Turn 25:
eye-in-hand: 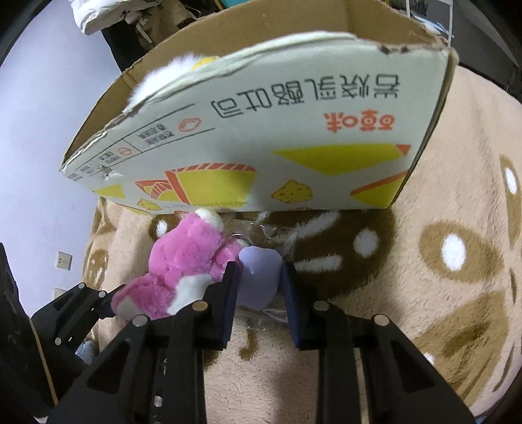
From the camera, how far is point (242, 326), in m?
0.133m.
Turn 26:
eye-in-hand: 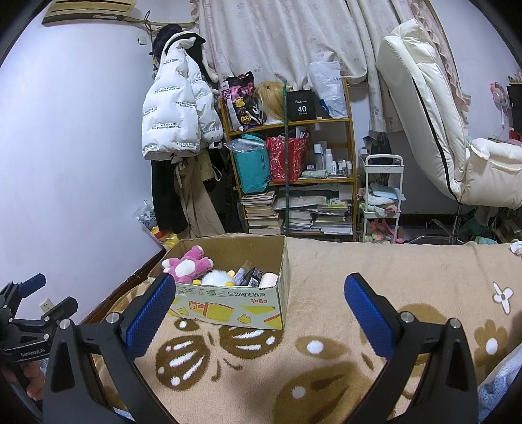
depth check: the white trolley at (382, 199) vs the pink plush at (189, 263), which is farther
The white trolley.
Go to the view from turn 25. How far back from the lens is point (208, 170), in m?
0.094m.
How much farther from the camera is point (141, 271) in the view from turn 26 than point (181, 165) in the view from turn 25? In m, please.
1.071m.
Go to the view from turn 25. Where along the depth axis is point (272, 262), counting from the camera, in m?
0.111m.
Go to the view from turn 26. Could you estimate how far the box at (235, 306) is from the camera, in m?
0.291m.
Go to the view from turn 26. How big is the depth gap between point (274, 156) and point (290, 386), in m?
0.837m.
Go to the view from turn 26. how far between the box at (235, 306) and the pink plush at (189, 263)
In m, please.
0.131m.
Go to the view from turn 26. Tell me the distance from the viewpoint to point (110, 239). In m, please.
0.964m.
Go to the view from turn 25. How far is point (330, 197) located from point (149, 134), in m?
0.096m.
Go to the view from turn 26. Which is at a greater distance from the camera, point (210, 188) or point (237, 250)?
Point (210, 188).
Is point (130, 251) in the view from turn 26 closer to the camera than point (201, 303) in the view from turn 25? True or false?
False.
